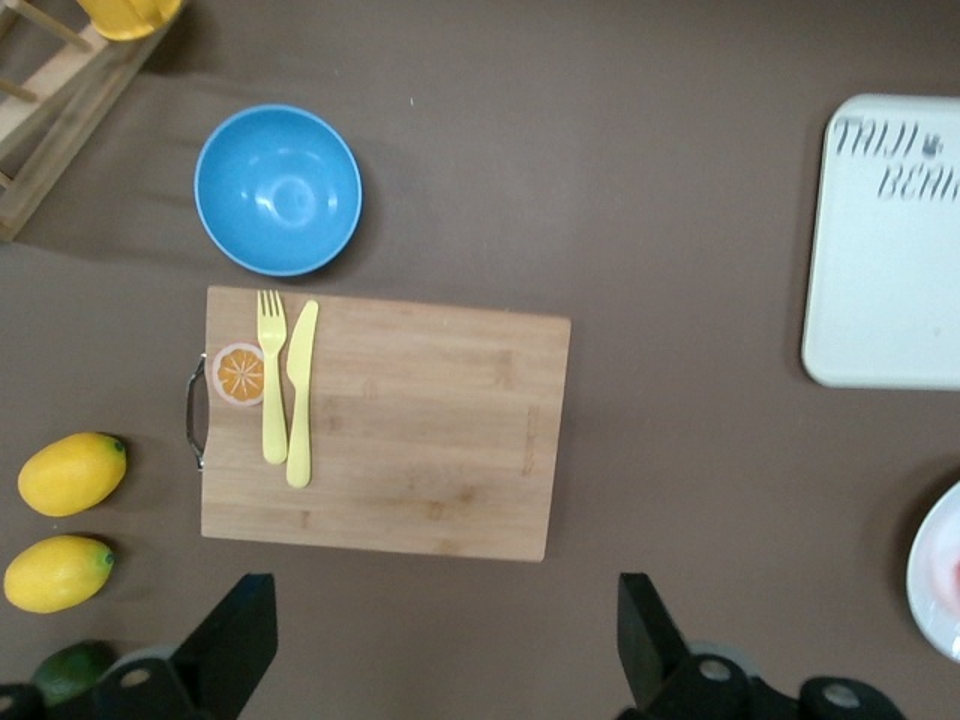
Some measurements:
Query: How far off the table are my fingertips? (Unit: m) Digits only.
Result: 0.390
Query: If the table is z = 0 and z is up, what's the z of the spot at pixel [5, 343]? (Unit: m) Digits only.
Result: 0.000
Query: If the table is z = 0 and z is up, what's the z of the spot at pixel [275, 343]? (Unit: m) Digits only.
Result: 0.019
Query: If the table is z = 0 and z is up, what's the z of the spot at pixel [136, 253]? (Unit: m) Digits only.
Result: 0.000
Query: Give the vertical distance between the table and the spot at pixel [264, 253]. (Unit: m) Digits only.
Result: 0.029
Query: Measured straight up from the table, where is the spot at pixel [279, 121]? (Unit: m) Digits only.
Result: 0.040
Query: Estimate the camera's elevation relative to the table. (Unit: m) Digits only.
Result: 0.545
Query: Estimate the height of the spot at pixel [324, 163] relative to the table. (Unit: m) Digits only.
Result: 0.021
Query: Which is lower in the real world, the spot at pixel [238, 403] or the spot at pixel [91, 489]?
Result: spot at pixel [238, 403]
